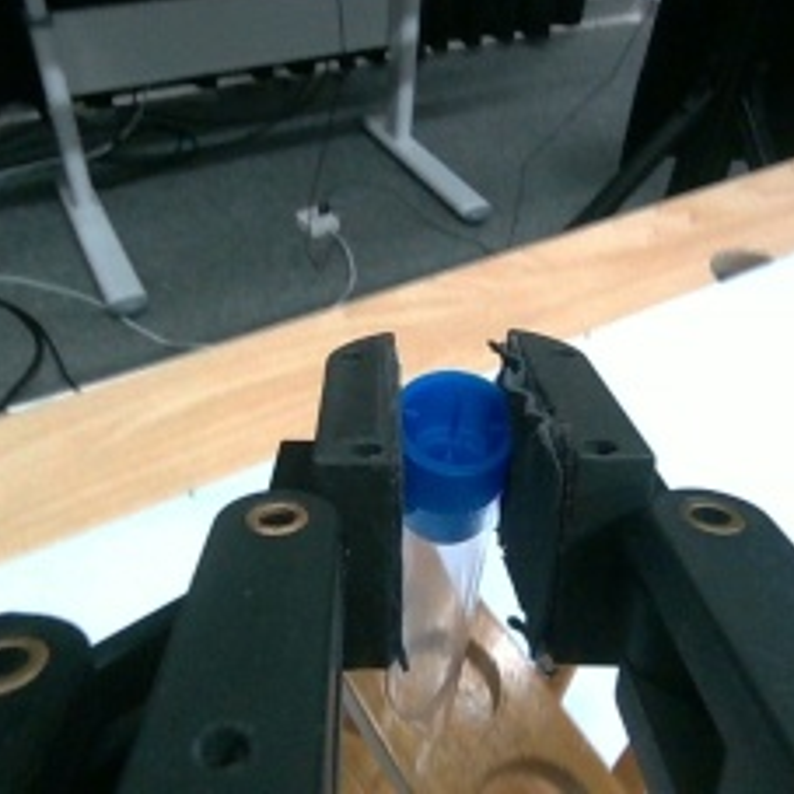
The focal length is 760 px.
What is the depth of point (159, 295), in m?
1.38
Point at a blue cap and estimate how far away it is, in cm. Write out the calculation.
Location: (456, 424)
Endpoints: (456, 372), (456, 540)
Size in the image = 540 - 372 = 168 px
Actual size: about 2.1 cm
Distance = focal length * actual size / size in the image = 760 * 2.1 / 168 = 9.5 cm
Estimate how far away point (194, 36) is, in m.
1.49
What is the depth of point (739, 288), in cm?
40.2
